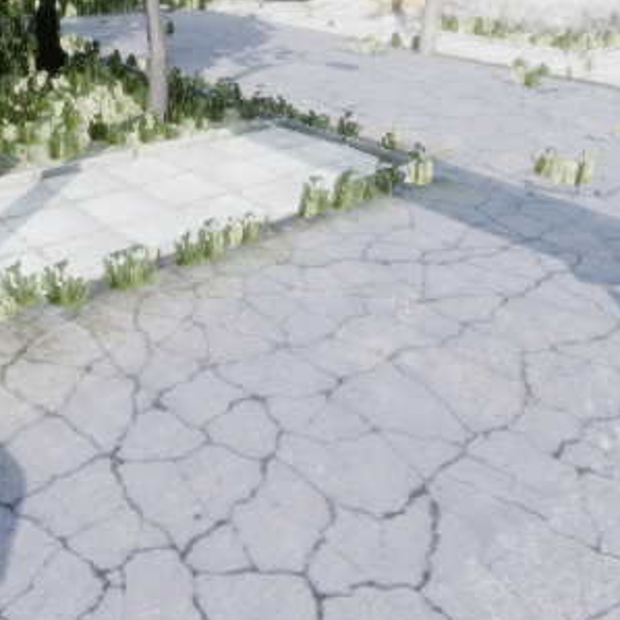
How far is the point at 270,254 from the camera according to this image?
769 cm

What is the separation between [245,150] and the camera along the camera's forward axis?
1083 cm

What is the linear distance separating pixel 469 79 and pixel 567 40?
708 cm

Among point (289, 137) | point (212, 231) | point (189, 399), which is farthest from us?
point (289, 137)

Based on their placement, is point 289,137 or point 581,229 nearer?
point 581,229

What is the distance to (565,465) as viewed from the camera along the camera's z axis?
522 centimetres

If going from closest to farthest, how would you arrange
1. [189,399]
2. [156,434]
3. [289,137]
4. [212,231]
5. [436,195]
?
[156,434], [189,399], [212,231], [436,195], [289,137]

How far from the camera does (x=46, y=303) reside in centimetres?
636

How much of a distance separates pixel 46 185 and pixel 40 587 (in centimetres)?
647

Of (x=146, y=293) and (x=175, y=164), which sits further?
(x=175, y=164)

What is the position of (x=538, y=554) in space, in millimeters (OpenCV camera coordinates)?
(1377, 1493, 4512)

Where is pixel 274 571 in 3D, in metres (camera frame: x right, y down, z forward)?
(-0.24, 1.55, 4.16)

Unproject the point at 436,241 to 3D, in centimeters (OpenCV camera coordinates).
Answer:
(150, -87, 834)

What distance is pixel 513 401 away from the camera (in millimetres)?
5804

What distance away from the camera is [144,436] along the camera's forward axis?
4973 mm

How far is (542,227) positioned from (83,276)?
584 cm

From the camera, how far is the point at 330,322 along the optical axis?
656cm

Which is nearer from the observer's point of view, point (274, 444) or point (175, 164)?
point (274, 444)

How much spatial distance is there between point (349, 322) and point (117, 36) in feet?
55.4

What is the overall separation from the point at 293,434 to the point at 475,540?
1.42 metres

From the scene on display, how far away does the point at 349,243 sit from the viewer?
8091mm

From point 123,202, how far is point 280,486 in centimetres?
527

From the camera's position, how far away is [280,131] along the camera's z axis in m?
11.9
